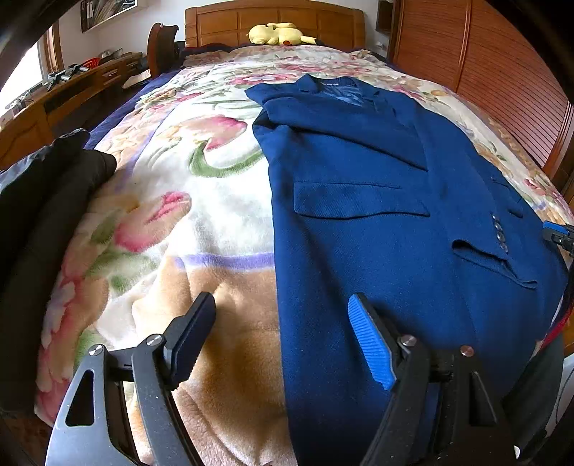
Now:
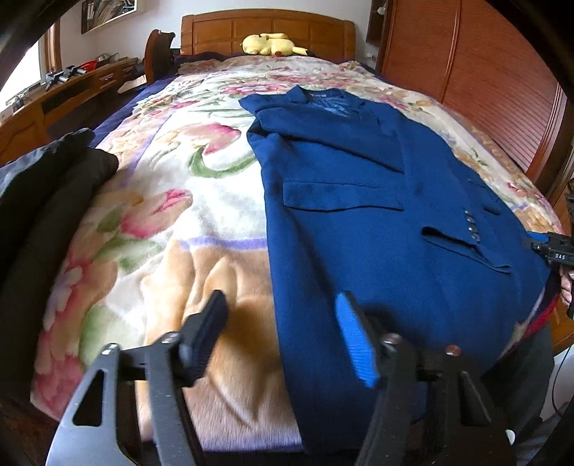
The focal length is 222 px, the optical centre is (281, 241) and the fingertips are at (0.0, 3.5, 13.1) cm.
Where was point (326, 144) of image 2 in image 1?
[339, 137]
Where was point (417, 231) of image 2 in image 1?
[446, 242]
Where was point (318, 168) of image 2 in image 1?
[331, 165]
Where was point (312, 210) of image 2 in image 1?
[327, 217]
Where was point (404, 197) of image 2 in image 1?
[429, 200]
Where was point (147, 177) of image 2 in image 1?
[145, 178]
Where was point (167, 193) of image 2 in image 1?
[164, 196]
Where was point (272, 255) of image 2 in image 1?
[279, 276]
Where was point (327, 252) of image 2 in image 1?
[344, 269]
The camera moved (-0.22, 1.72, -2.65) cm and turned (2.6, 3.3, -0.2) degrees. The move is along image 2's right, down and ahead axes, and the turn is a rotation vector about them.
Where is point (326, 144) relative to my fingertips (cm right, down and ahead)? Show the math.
Match in image 1: (339, 137)
Lens distortion: too large to triangulate
Depth by eye ≈ 28.2 cm
Right of the camera ≈ 6.2 cm
Down from the camera ≈ -13.3 cm
Offset = (right, down, depth) − fingertips = (6.2, -13.3, 28.2) − (0.0, 3.5, 13.1) = (6.2, -16.8, 15.1) cm
Between the fingers? no
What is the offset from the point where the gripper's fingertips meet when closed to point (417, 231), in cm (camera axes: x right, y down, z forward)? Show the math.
Match in image 1: (446, 242)
Lens distortion: too large to triangulate
Depth by eye ≈ 17.2 cm
Right of the camera ≈ 12.2 cm
Down from the camera ≈ -0.9 cm
Offset = (right, down, depth) − fingertips = (12.2, -0.9, 17.2) − (0.0, 3.5, 13.1) = (12.2, -4.4, 4.1) cm
Between the fingers? no
